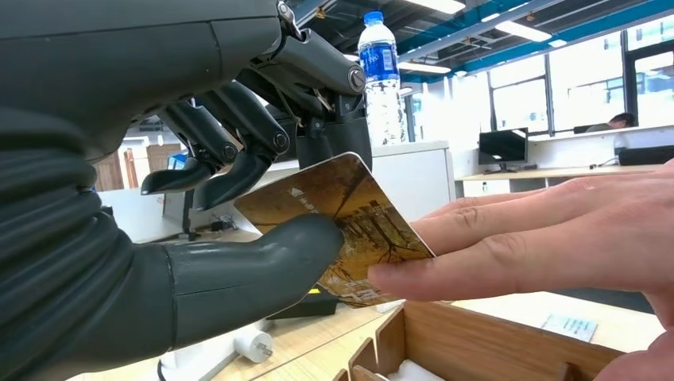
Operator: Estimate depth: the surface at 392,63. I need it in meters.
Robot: About 0.53 meters from the camera.
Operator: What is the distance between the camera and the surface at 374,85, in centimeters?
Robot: About 53 centimeters.
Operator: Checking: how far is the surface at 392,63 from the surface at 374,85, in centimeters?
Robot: I'd say 4 centimeters.
